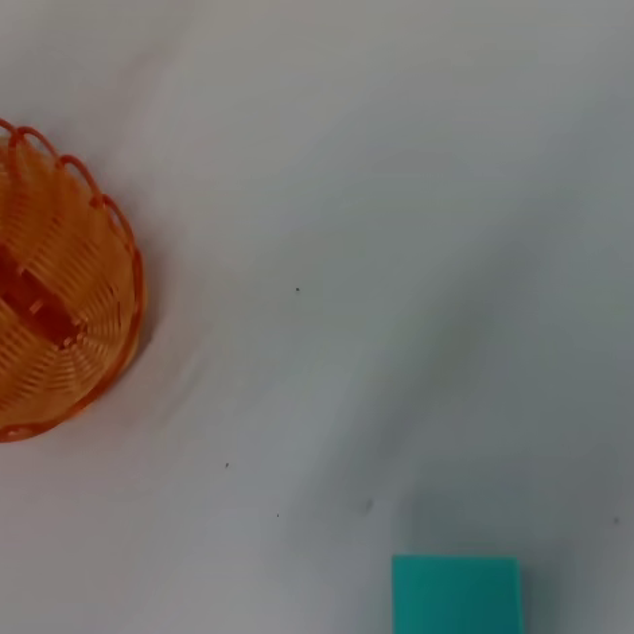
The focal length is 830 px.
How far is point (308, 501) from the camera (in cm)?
34.4
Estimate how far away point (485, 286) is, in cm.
34.6
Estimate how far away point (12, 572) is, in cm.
36.3
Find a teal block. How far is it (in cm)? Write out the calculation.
Pixel: (451, 599)
Edges: (393, 601), (520, 601)
Apparent size = 520 - 393 = 127 px
True size: about 4.2 cm
Distance from the camera = focal length * true size / apparent size = 830 * 4.2 / 127 = 27.4 cm
